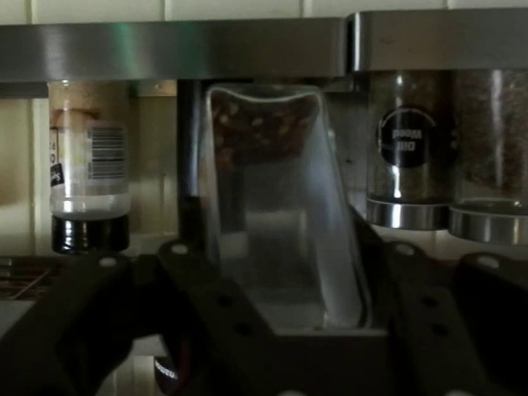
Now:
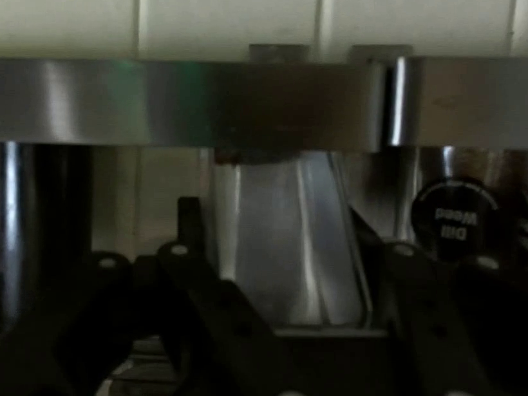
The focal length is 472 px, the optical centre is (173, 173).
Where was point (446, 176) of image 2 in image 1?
[398, 106]
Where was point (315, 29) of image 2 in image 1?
[300, 9]
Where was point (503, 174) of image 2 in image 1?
[437, 100]
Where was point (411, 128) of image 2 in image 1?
[367, 58]
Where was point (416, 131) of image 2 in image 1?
[371, 59]
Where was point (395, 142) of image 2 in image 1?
[356, 68]
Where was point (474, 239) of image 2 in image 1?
[421, 149]
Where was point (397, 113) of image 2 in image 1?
[356, 49]
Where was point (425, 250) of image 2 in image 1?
[388, 164]
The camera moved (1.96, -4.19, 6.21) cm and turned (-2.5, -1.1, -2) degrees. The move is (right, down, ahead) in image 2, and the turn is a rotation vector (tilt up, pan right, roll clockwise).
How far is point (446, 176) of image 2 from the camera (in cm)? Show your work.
In image 1: (398, 106)
Lens distortion: small
With the camera's turn undone = (398, 106) rotated by (2.5, 1.1, 2) degrees = (413, 92)
Disparity in y = 92 - 176 = -84 px
Pixels from centre = 92 - 173 = -81 px
Depth = (focal length * move down - pixels from centre * move ahead) / disparity = (472 * (-4.19) - (-81) * 6.21) / (-84) = (-1977.68 - (-503.01)) / (-84) = -1474.67 / (-84) = 17.6 cm
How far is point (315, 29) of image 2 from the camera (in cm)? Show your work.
In image 1: (300, 9)
Lens distortion: small
With the camera's turn undone = (300, 9) rotated by (2.5, 1.1, 2) degrees = (318, -11)
Disparity in y = -11 - 29 = -40 px
Pixels from centre = -11 - 173 = -184 px
Depth = (focal length * move down - pixels from centre * move ahead) / disparity = (472 * (-4.19) - (-184) * 6.21) / (-40) = (-1977.68 - (-1142.64)) / (-40) = -835.04 / (-40) = 20.9 cm
